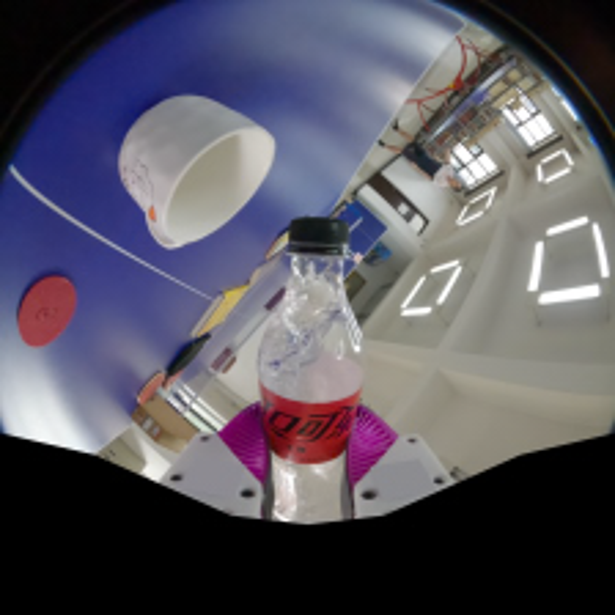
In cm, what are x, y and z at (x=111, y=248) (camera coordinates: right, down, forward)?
(-20.0, -5.9, 17.5)

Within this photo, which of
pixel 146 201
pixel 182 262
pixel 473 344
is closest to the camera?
pixel 146 201

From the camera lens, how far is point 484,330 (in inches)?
123.94

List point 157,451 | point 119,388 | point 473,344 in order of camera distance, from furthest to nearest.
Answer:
point 473,344
point 157,451
point 119,388

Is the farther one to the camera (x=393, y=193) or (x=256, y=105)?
(x=393, y=193)

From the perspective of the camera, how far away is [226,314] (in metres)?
0.978

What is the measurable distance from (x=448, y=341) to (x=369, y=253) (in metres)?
6.468

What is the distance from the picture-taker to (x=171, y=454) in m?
2.385

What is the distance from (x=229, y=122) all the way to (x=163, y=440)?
3.387 feet

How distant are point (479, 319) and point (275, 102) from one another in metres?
4.116

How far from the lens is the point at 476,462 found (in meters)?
1.852

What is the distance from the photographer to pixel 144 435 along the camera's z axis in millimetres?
2257

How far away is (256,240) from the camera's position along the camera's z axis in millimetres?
624

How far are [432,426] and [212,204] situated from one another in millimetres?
3959

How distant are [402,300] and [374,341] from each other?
2360 mm

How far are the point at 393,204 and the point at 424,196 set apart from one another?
5.257ft

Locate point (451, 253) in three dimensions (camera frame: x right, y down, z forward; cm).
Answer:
(448.0, -164.6, 639.3)

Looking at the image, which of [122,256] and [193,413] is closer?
[122,256]

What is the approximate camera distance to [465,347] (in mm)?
3095

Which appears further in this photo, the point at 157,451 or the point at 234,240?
the point at 157,451

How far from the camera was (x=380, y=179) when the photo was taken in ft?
25.768

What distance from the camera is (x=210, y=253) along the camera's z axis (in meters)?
0.429

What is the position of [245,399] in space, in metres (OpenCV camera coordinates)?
(-1.764, 2.632, 6.317)
